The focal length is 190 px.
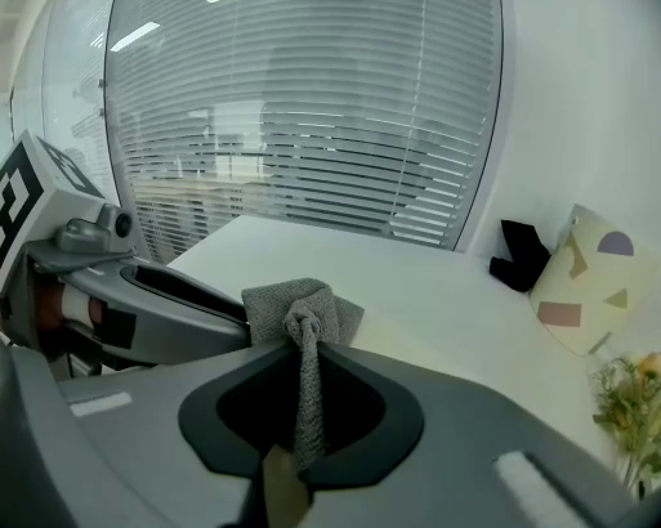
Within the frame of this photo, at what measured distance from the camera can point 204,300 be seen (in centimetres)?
12.4

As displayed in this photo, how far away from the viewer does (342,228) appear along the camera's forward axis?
45.7 centimetres

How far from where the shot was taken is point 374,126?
330mm

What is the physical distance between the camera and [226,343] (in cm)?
9.0

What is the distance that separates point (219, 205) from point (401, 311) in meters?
0.50

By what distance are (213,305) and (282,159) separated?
0.37 metres

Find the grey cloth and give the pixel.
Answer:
(307, 308)

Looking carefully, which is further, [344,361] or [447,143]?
[447,143]

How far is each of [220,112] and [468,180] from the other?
22.22 inches

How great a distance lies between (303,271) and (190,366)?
8.92 inches

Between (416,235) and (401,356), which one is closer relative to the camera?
(401,356)

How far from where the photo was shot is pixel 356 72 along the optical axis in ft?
0.89

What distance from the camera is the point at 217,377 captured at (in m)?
0.06

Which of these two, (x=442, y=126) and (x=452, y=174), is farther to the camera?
(x=452, y=174)

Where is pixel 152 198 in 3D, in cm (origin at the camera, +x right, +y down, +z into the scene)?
(-60.7, -21.6, 48.5)

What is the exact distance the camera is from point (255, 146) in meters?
0.37

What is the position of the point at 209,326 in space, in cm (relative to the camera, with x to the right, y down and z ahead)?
(-6.0, 3.3, 8.5)

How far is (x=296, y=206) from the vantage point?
1.453 feet
